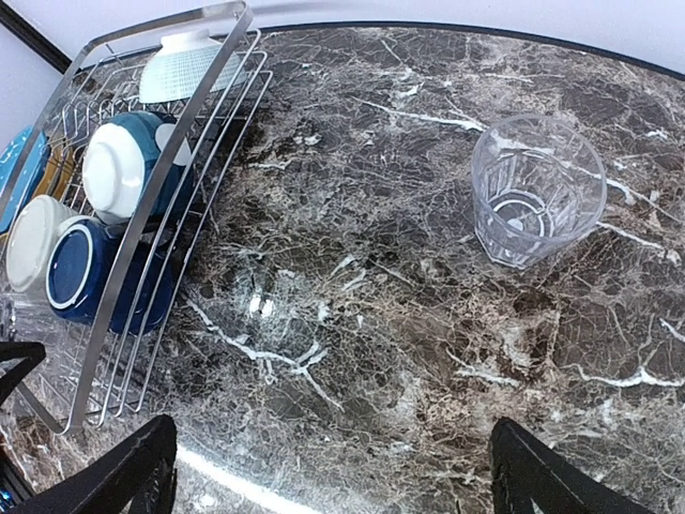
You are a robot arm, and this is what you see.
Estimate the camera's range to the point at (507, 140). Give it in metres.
About 0.209 m from the camera.

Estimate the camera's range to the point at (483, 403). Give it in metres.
About 0.234 m from the camera.

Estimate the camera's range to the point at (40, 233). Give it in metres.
About 0.267 m from the camera.

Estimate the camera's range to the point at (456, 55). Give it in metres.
About 0.325 m from the camera.

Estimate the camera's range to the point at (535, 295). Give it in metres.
About 0.244 m from the camera.

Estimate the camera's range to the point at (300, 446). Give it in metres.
About 0.261 m from the camera.

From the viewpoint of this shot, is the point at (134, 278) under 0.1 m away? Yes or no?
no

